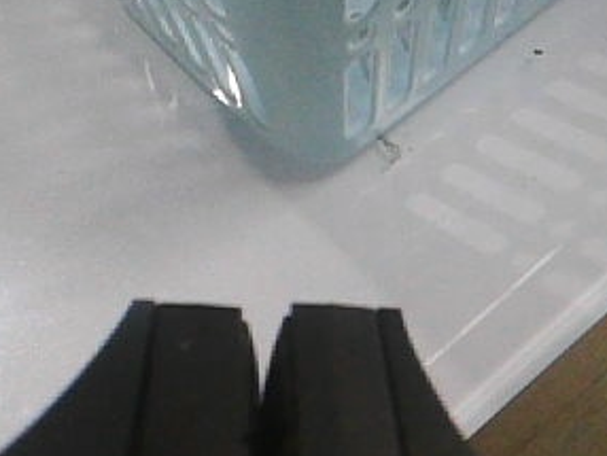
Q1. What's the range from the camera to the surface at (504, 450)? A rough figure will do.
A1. 118 cm.

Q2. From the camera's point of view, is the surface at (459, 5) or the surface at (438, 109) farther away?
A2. The surface at (438, 109).

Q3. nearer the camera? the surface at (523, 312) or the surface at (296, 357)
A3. The surface at (296, 357).

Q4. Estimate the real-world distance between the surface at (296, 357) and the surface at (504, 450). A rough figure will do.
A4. 113 cm.

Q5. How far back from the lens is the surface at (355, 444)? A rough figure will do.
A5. 9 cm.

